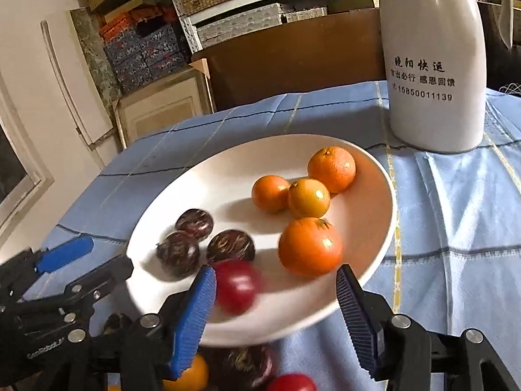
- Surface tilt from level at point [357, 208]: 30 deg
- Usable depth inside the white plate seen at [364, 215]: 3.3 cm
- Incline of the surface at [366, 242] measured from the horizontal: 43 deg
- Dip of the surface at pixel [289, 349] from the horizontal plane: 0 deg
